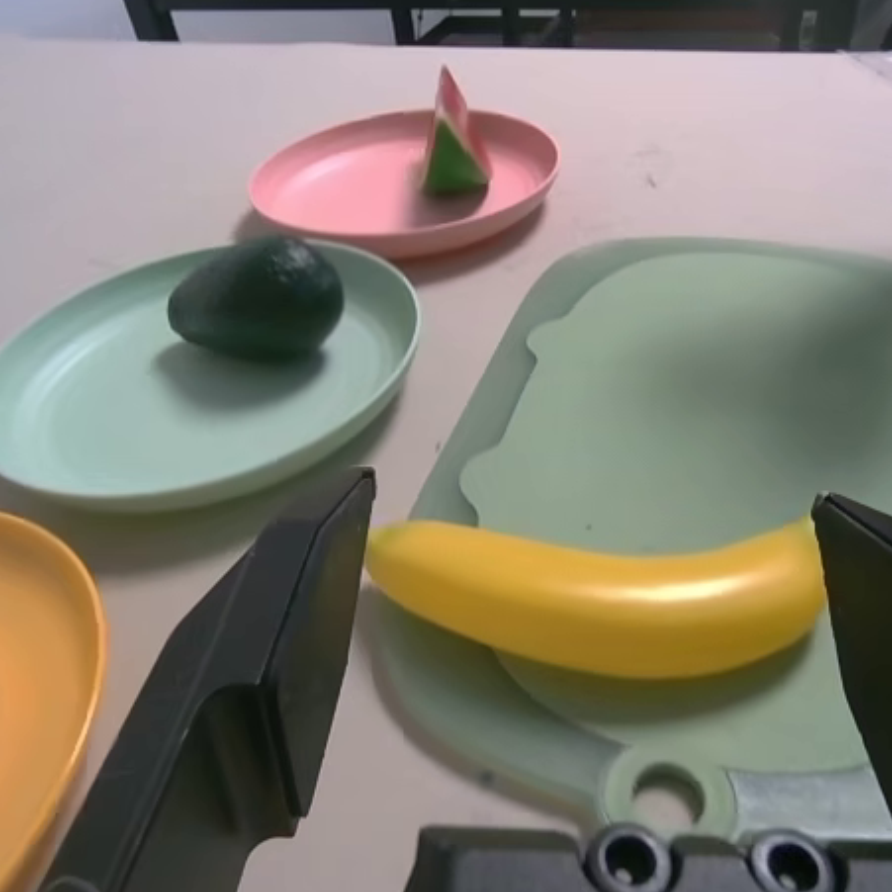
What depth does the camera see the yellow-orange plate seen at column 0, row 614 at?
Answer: 26.9 cm
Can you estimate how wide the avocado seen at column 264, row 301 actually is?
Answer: 5.4 cm
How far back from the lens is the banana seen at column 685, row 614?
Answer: 21.1 cm
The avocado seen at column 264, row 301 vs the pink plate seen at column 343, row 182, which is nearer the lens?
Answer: the avocado
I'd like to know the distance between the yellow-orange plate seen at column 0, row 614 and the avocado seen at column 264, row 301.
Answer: 15.7 cm
